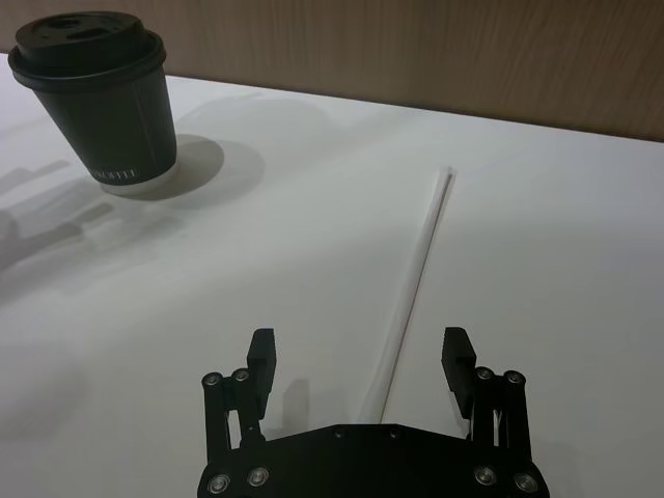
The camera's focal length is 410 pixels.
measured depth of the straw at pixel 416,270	26 centimetres
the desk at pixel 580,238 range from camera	28 centimetres
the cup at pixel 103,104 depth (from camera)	25 centimetres
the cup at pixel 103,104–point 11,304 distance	13 centimetres
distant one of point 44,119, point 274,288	Point 44,119
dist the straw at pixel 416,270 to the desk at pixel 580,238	12 centimetres
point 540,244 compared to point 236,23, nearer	Point 540,244
